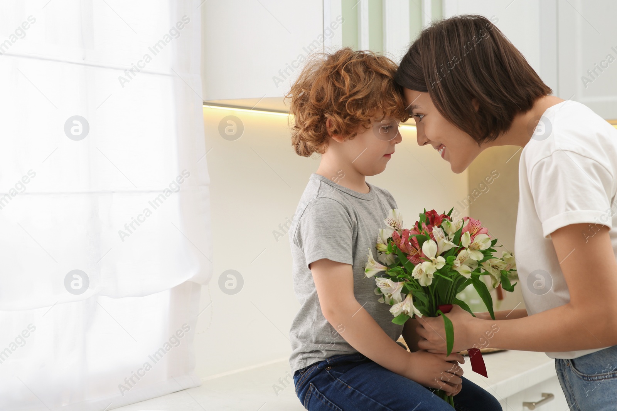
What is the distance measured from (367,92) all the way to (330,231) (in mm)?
289

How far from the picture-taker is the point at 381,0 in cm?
156

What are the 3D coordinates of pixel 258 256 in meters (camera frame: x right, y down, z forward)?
(-0.17, 0.17, 1.67)

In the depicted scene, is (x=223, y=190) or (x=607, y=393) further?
(x=223, y=190)

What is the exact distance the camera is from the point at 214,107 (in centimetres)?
157

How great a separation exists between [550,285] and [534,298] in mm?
44

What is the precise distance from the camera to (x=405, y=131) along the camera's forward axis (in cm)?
220

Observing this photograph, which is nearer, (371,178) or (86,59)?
(86,59)

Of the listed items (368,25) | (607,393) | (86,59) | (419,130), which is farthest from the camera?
(368,25)

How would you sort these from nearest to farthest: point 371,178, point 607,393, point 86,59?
point 607,393 < point 86,59 < point 371,178

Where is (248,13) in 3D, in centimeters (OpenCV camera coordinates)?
(-18, -57, 147)

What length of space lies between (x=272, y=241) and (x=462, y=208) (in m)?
1.19

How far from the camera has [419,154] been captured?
231 cm

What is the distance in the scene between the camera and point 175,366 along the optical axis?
1429 millimetres

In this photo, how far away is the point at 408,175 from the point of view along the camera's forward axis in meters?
2.22

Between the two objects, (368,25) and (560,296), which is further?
(368,25)

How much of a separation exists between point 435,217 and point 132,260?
31.4 inches

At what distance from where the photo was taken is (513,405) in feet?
5.20

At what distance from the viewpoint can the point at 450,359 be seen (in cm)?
94

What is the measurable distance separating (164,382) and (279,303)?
0.47 m

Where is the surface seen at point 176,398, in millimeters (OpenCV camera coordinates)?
(-360, 528, 1360)

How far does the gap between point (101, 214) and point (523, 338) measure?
3.30 ft

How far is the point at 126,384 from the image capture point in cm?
132
